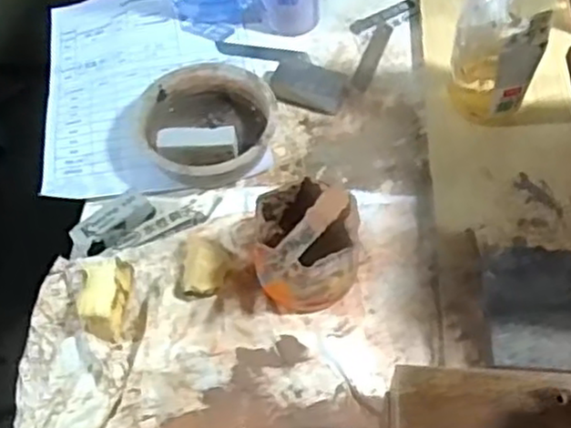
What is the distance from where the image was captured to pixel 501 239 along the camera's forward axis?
564 millimetres

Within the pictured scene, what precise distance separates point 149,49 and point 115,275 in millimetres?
285

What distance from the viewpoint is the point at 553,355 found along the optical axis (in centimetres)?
46.7

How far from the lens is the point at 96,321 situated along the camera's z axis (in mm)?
526

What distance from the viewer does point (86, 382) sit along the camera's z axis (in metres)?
0.511

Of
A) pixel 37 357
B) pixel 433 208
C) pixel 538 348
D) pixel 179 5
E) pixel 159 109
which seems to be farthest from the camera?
pixel 179 5

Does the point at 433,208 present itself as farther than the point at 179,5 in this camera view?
No

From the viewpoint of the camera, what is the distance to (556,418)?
1.285ft

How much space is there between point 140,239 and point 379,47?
317 millimetres

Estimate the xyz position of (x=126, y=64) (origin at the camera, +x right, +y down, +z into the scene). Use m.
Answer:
(-0.164, -0.154, 0.721)

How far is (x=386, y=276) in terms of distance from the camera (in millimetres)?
569

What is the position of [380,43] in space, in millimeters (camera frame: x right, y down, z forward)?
(98, -177, 724)

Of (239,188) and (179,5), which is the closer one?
(239,188)

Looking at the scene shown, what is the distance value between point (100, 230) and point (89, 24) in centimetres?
29.1

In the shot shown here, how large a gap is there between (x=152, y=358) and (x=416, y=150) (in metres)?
0.303

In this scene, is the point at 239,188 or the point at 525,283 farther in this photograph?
the point at 239,188

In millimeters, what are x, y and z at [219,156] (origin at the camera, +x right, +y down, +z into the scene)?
(-59, -51, 620)

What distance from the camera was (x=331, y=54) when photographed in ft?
2.361

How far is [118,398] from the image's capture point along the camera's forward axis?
49.7 centimetres

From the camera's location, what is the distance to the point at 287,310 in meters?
0.552

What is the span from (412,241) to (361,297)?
6.9 centimetres

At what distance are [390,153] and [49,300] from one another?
1.058ft

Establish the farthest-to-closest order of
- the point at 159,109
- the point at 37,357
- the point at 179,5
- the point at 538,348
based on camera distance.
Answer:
the point at 179,5, the point at 159,109, the point at 37,357, the point at 538,348
